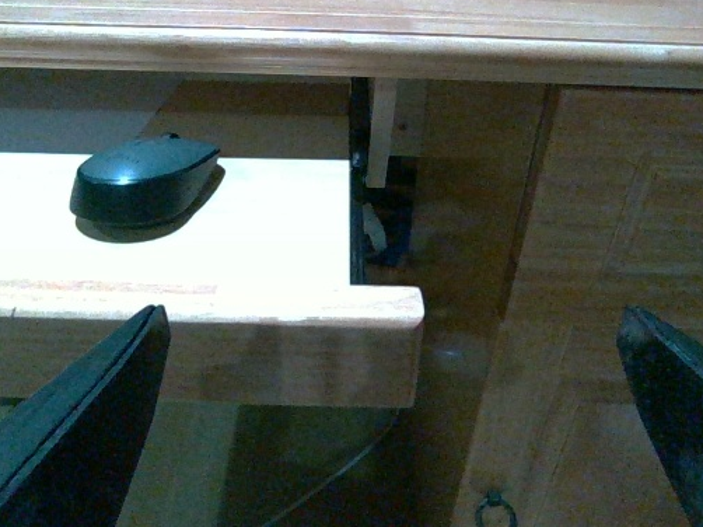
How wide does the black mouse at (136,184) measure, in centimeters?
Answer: 7.2 cm
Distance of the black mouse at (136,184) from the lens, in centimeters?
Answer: 26.5 cm
